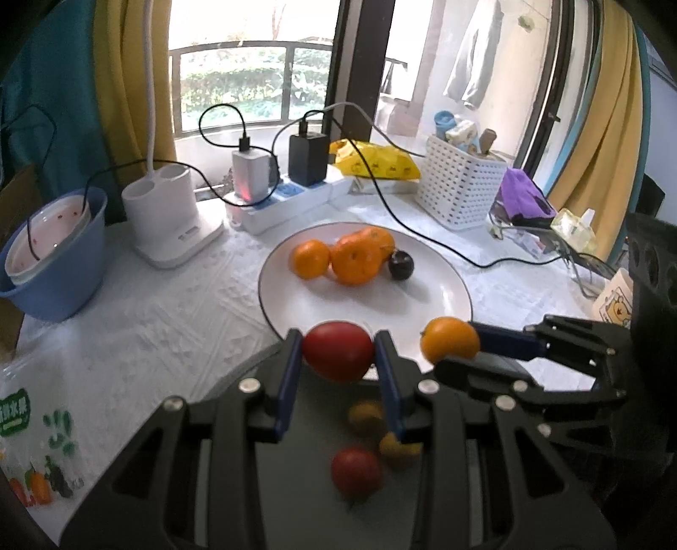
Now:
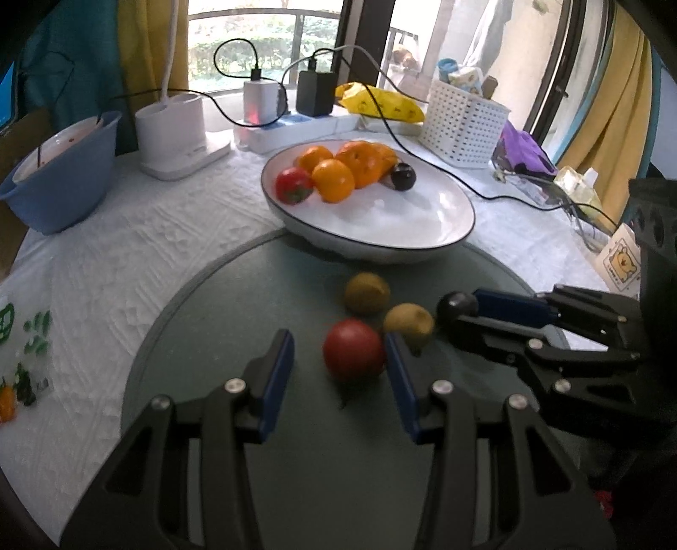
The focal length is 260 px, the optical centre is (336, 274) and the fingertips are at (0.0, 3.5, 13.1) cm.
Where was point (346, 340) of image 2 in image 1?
[350, 462]
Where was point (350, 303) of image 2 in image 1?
[351, 426]
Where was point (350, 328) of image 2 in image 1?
[353, 453]
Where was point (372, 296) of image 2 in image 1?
[371, 422]
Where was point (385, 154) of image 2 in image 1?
[382, 241]
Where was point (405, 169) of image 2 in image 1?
[403, 260]
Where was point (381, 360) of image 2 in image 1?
[379, 480]
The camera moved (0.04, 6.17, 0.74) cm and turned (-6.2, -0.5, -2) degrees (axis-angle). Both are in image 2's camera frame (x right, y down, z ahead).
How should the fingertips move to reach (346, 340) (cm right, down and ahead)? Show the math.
Same point in image 1: (350, 462)
Lens distortion: too large to triangulate
Depth: about 11.1 cm
Right of the camera = (x - centre x) * depth / focal length = (346 - 336) * 11.1 / 260 = 0.4 cm
Down from the camera = (y - centre y) * depth / focal length = (340 - 274) * 11.1 / 260 = 2.8 cm
Offset = (right, down, depth) - fingertips = (0.4, 2.8, 11.1) - (0.0, 3.5, 13.1) = (0.4, -0.7, -2.0) cm
Is that point where the fingertips would close? maybe
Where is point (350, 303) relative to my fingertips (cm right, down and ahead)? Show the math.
Same point in image 1: (351, 426)
Lens distortion: too large to triangulate
Depth: about 14.3 cm
Right of the camera = (x - centre x) * depth / focal length = (350 - 336) * 14.3 / 260 = 0.8 cm
Down from the camera = (y - centre y) * depth / focal length = (303 - 274) * 14.3 / 260 = 1.6 cm
Offset = (right, down, depth) - fingertips = (0.8, 1.6, 14.3) - (0.0, 3.5, 13.1) = (0.8, -1.9, 1.2) cm
Is that point where the fingertips would close? no
